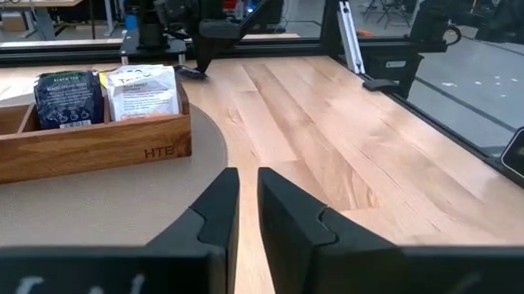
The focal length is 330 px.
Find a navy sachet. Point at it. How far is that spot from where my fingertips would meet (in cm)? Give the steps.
Where the fingertips would meet: at (249, 184), depth ≈ 11.0 cm
Navy sachet: at (67, 99), depth ≈ 33.8 cm
Ahead = object depth - fingertip depth = 33.8 - 11.0 = 22.8 cm
Right of the fingertips ≈ -16.9 cm
Down from the fingertips ≈ -4.9 cm
Straight-line distance = sqrt(ahead^2 + right^2 + down^2) = sqrt(22.8^2 + (-16.9)^2 + (-4.9)^2) = 28.8 cm
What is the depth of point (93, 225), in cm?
26.1
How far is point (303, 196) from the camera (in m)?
0.081
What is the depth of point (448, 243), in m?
0.252
